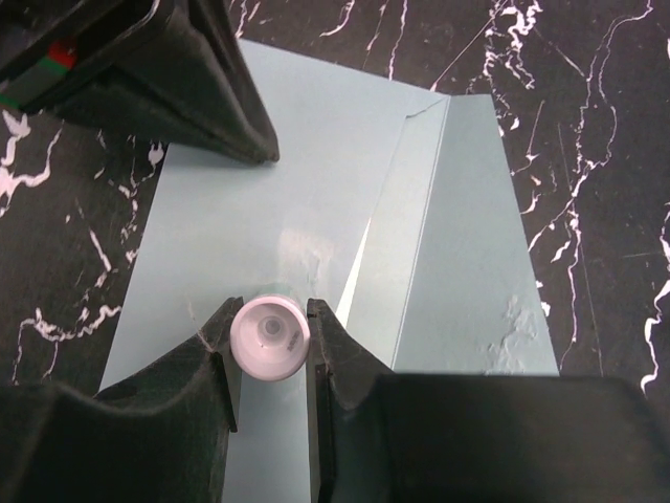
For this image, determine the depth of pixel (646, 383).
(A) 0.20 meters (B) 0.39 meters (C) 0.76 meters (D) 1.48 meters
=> (A)
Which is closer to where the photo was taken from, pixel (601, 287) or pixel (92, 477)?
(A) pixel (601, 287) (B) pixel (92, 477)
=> (B)
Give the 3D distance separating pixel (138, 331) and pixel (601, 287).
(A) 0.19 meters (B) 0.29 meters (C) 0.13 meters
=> (A)
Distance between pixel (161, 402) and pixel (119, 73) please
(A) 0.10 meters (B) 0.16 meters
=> (A)
